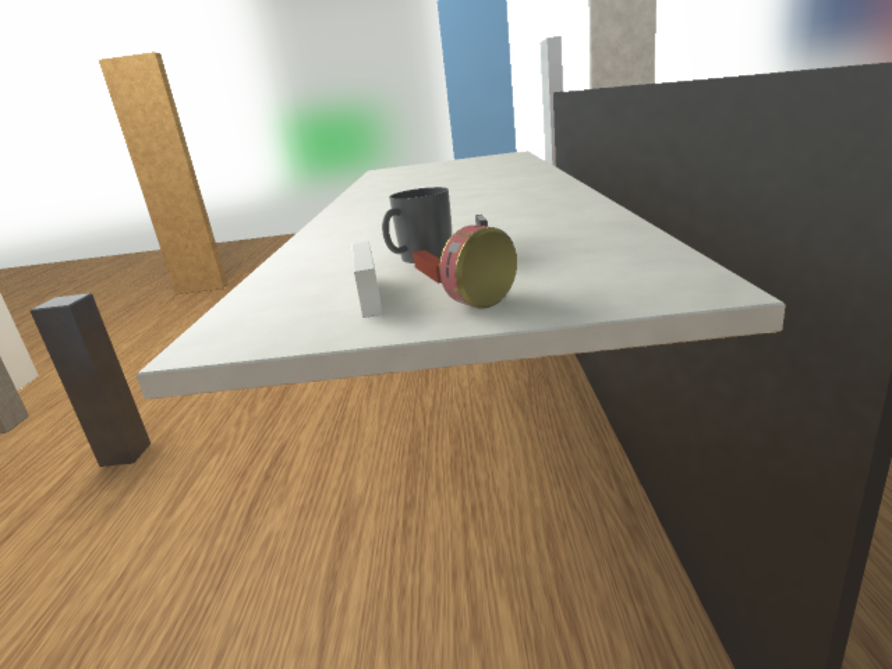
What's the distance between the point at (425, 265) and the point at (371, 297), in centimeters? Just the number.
14.0
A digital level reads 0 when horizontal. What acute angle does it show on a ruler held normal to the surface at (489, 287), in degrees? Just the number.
0
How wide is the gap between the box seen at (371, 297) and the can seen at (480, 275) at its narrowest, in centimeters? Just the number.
7.1
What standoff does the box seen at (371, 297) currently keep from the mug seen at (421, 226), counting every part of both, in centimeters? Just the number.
4.3
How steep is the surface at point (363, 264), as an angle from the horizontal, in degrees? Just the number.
1
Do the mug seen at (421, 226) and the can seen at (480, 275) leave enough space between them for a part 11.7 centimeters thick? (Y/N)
Y
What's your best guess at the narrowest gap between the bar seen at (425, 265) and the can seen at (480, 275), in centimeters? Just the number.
8.2
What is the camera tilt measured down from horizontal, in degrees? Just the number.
23
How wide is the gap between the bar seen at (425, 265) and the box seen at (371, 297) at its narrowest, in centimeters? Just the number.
6.2
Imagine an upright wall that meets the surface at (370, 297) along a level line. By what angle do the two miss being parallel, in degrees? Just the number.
0
